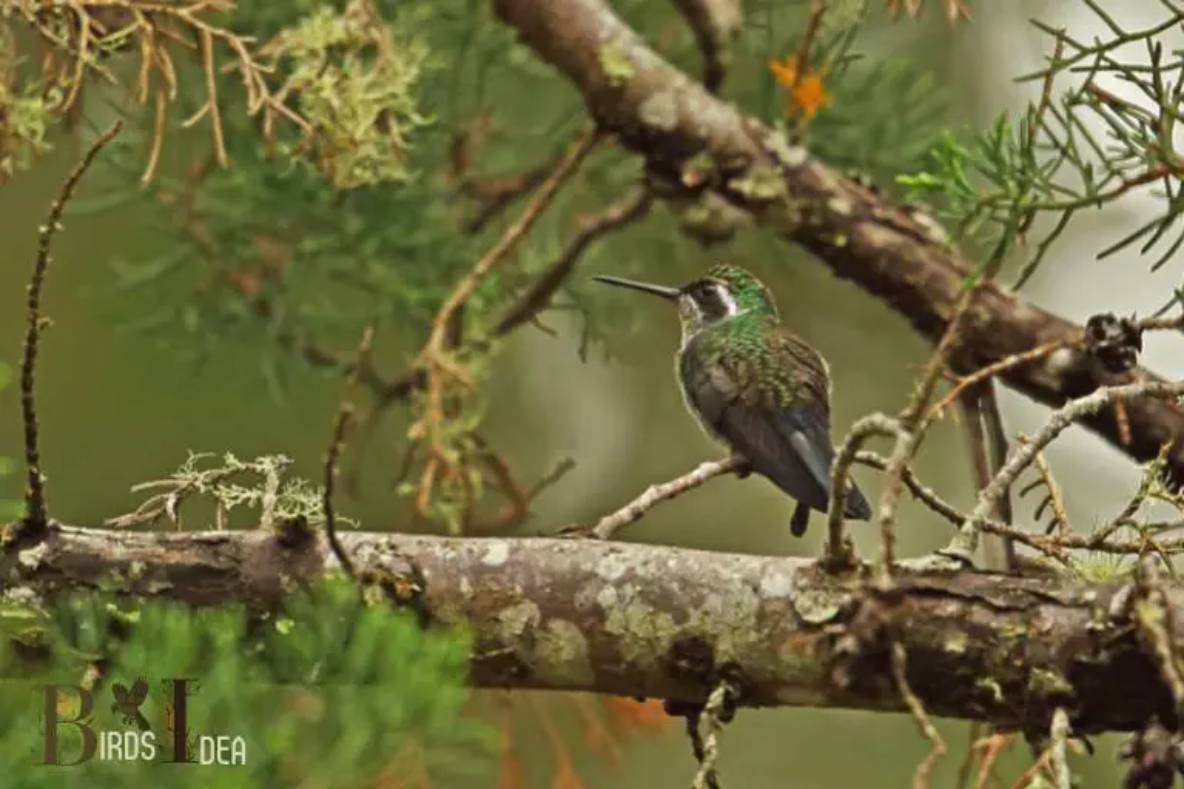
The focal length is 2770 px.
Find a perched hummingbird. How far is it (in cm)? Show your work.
Position in the image: (757, 386)
Edges: (692, 281), (856, 518)
Size in pixels = sqrt((856 - 692)^2 + (518 - 281)^2) = 288 px
Physical size: about 10.4 cm
Depth = focal length * physical size / size in pixels = 2770 * 10.4 / 288 = 100.0 cm
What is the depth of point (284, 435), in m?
1.331
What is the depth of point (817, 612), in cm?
76.6
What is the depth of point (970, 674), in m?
0.757
